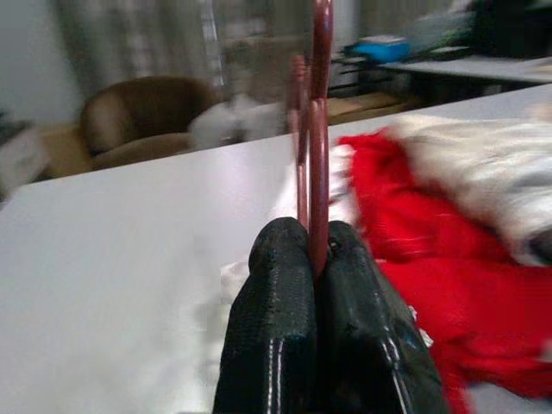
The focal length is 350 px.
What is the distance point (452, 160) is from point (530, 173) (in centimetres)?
7.7

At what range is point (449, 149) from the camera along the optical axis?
364 millimetres

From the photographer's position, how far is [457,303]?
0.200 m

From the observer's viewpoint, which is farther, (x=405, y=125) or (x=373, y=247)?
(x=405, y=125)

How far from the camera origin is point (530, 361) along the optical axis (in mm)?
223

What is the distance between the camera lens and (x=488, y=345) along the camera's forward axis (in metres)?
0.229

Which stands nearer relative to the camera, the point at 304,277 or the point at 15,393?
the point at 304,277

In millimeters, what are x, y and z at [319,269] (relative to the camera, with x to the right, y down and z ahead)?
(9, 12, 74)

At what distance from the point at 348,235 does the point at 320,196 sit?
1.5 centimetres

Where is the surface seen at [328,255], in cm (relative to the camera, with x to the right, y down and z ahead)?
(1.1, 0.9, 7.7)

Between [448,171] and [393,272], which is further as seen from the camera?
[448,171]

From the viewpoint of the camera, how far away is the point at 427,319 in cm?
19.3

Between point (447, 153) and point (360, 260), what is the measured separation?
1.112ft

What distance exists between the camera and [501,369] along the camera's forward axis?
223mm

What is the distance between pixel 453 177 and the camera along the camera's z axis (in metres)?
0.331

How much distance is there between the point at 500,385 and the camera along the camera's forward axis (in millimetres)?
236

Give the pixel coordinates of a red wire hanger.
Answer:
[319,165]

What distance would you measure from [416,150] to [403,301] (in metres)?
0.390
